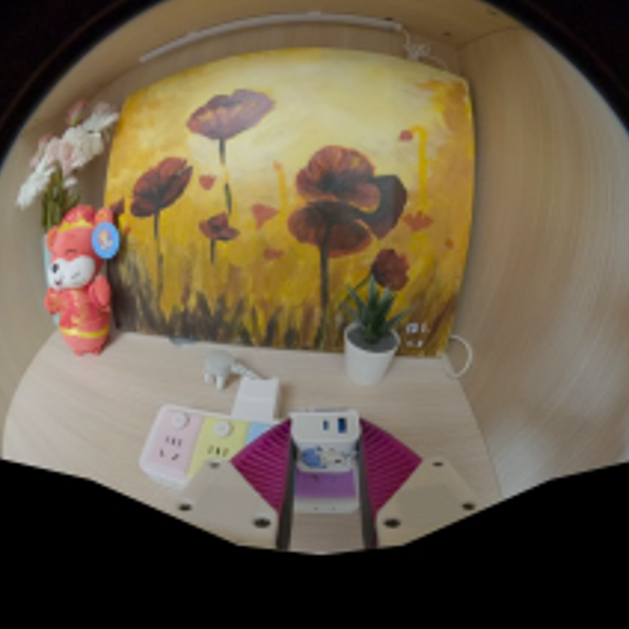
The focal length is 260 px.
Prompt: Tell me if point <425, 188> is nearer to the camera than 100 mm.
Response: No.

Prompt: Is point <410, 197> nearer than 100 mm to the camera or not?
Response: No.

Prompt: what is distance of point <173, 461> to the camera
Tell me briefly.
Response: The z-distance from the camera to point <173, 461> is 160 mm.

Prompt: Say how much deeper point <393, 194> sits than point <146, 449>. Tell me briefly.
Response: Depth-wise, point <393, 194> exceeds point <146, 449> by 85 mm.

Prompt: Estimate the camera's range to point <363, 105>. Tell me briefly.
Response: In camera coordinates, point <363, 105> has a depth of 208 mm.

